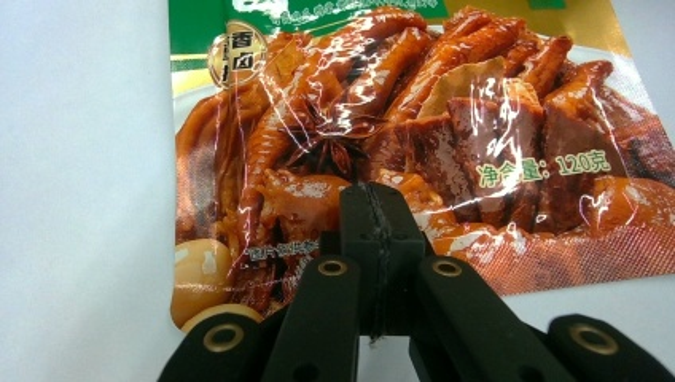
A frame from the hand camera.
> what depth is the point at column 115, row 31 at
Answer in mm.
151 mm, roughly.
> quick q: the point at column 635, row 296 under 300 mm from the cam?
Yes.
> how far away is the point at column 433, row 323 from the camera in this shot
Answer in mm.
Around 63 mm.
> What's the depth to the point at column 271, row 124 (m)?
I'd estimate 0.122 m.
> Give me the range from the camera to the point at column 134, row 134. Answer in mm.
Estimated at 133 mm.
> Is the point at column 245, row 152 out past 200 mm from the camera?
No.
